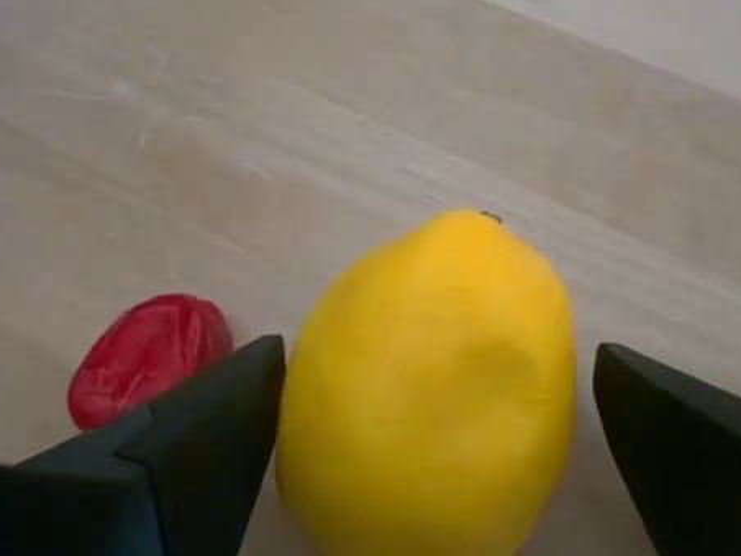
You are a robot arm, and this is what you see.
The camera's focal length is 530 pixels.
Question: fingertips—the yellow lemon at (427, 379) distance?
Answer: 2.8 cm

